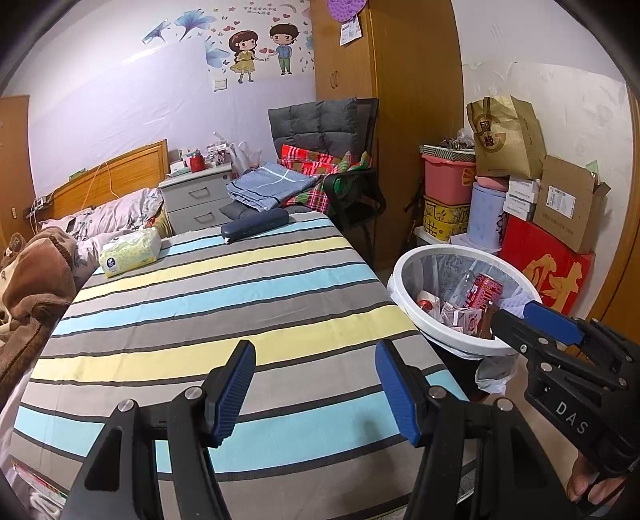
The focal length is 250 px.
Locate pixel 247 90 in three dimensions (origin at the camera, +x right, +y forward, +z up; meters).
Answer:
(-0.460, 1.205, 1.237)

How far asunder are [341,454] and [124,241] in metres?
0.51

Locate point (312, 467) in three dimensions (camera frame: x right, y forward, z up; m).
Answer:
(-0.003, 0.137, -0.133)

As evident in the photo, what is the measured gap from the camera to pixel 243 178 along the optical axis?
0.93 m

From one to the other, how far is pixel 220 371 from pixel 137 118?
188.1 centimetres

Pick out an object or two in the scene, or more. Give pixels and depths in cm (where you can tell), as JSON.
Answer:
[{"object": "chair", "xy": [332, 176], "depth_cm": 67.1}, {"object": "tissue pack", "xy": [130, 252], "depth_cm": 37.7}, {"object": "striped bed", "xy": [208, 304], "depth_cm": 30.0}, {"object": "dark blue case", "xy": [255, 224], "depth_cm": 47.1}, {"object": "red drink can", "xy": [485, 291], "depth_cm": 29.1}, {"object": "brown blanket", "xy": [32, 280]}]

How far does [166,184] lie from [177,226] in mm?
235

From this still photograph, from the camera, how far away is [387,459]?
5.38 inches

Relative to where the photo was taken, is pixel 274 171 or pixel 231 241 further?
pixel 274 171

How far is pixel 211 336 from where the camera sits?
25.2 cm

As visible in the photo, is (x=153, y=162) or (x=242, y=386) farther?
(x=153, y=162)

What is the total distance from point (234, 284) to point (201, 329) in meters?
0.09

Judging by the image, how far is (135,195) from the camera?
101.9 centimetres

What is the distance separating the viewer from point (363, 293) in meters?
0.30

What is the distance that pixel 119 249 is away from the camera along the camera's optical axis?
0.37m

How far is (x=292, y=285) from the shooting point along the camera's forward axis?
32.6 cm

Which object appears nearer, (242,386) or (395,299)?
(242,386)

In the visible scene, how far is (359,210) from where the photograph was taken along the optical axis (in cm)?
91.3
